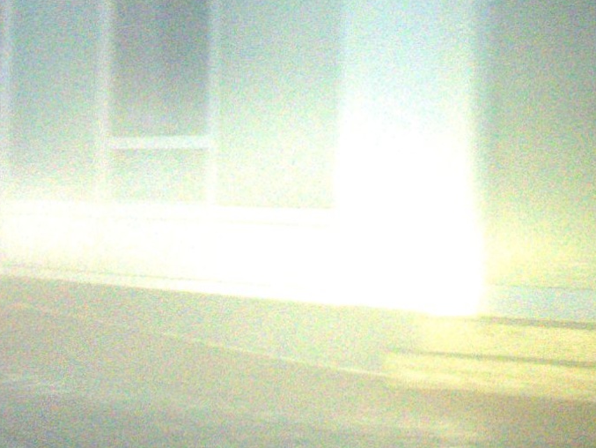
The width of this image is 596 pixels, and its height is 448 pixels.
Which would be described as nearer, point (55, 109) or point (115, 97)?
point (115, 97)

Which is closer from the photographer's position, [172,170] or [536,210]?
[536,210]

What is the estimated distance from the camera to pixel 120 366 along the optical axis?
57.0ft

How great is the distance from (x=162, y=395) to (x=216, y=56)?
308cm

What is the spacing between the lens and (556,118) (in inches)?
626

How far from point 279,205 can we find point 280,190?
0.21 m

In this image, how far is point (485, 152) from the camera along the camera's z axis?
15743mm

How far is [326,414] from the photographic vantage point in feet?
49.0

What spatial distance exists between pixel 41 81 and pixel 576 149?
234 inches

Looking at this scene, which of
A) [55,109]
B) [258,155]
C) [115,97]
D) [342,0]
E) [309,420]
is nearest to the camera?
[309,420]

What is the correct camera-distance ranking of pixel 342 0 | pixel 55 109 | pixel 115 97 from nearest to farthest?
pixel 342 0, pixel 115 97, pixel 55 109

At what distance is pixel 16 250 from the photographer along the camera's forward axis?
21.6 meters

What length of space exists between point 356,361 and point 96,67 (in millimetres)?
3895

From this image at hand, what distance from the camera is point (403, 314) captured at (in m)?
16.3

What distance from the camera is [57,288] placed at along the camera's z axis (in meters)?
20.3

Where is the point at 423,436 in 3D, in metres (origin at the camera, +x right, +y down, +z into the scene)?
(0.67, 1.12, 16.12)

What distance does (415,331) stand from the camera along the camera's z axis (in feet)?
53.2

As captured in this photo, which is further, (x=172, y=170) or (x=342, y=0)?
(x=172, y=170)

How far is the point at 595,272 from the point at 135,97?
4.40 m

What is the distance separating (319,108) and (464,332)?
6.60ft

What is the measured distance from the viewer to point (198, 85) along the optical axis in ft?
61.2

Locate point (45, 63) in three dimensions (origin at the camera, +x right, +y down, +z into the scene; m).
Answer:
(-1.76, -1.11, 20.93)

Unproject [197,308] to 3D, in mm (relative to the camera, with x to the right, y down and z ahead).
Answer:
(-617, 510, 18545)
